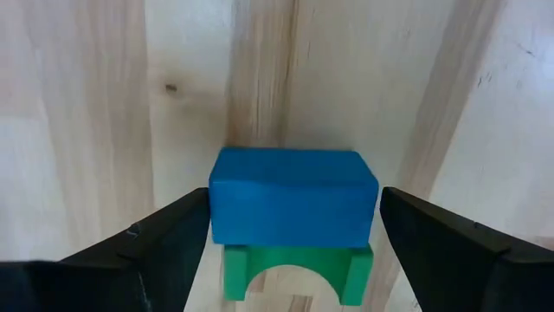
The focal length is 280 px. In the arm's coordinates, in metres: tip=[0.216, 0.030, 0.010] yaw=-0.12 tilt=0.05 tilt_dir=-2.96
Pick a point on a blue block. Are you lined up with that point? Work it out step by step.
Blue block: pixel (293, 198)
Spot straight below the gripper: (302, 201)
Gap right in the picture ≈ -0.004 m
Gap up in the picture ≈ 0.007 m
Picture right, in the arm's axes = (cos(yaw), sin(yaw)) = (cos(-0.12), sin(-0.12)) = (0.993, -0.120)
Picture up, in the arm's axes = (-sin(yaw), cos(yaw)) = (0.120, 0.993)
Move = gap right * picture right + gap up * picture up = -0.004 * (0.993, -0.120) + 0.007 * (0.120, 0.993) = (-0.003, 0.007) m
Target = tip + move = (0.216, 0.030) + (-0.003, 0.007) = (0.213, 0.037) m
Distance to move = sqrt((-0.003)^2 + 0.007^2) = 0.008 m
Lined up (within 0.02 m)? 0.008 < 0.02, so yes
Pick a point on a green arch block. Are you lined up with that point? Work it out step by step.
Green arch block: pixel (358, 276)
Spot straight below the gripper: (302, 201)
Gap right in the picture ≈ 0.024 m
Gap up in the picture ≈ -0.031 m
Picture right, in the arm's axes = (cos(yaw), sin(yaw)) = (cos(-0.12), sin(-0.12)) = (0.993, -0.120)
Picture up, in the arm's axes = (-sin(yaw), cos(yaw)) = (0.120, 0.993)
Move = gap right * picture right + gap up * picture up = 0.024 * (0.993, -0.120) + (-0.031) * (0.120, 0.993) = (0.020, -0.034) m
Target = tip + move = (0.216, 0.030) + (0.020, -0.034) = (0.236, -0.004) m
Distance to move = sqrt(0.020^2 + (-0.034)^2) = 0.039 m
Lined up (within 0.02 m)? 0.039 >= 0.02, so no
